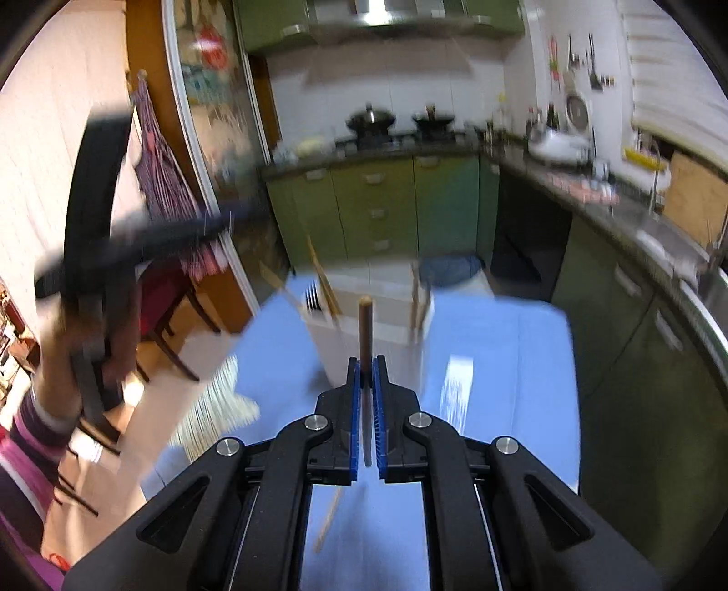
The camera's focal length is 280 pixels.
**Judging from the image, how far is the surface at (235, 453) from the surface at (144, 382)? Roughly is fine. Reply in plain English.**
~2.0 metres

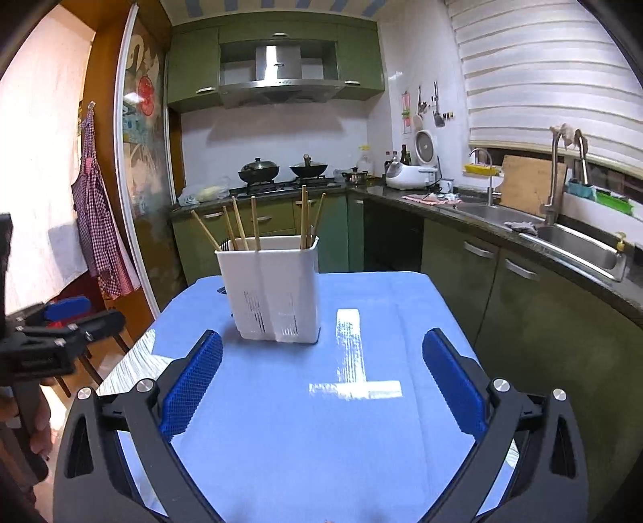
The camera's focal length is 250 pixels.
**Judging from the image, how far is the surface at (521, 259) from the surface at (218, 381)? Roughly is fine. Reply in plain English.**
~0.8 metres

